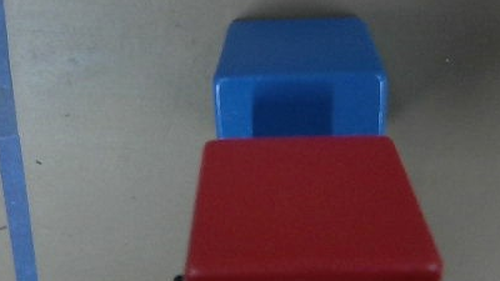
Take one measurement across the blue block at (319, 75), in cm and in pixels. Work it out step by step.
Real size ≈ 4.8 cm
Edges: (214, 79), (385, 74)
Size in pixels = √((385 − 214)² + (79 − 74)²) = 171 px
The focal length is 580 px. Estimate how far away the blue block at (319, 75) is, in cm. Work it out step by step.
Distance = focal length × real size / size in pixels = 580 × 4.8 / 171 = 16.3 cm
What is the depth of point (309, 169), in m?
0.137
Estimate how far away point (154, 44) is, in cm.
21.5
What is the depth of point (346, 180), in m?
0.133
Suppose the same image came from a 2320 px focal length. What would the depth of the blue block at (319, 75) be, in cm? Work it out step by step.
Distance = focal length × real size / size in pixels = 2320 × 4.8 / 171 = 65.1 cm
